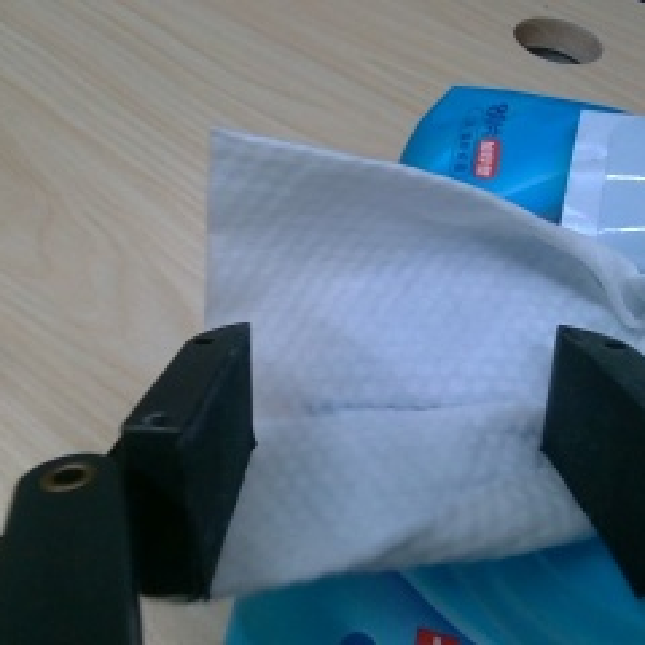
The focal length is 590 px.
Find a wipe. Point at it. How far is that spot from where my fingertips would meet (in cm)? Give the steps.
Where the fingertips would meet: at (389, 367), depth ~ 11.2 cm
Wipe: at (420, 391), depth ~ 9.9 cm
Forward = object depth - fingertip depth = 9.9 - 11.2 = -1.3 cm
Right of the fingertips ~ 0.4 cm
Down from the fingertips ~ 0.3 cm
Total distance = sqrt(forward**2 + right**2 + down**2) = sqrt((-1.3)**2 + 0.4**2 + 0.3**2) = 1.4 cm
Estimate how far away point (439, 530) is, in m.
0.08
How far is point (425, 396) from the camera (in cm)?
9.8
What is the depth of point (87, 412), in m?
0.17
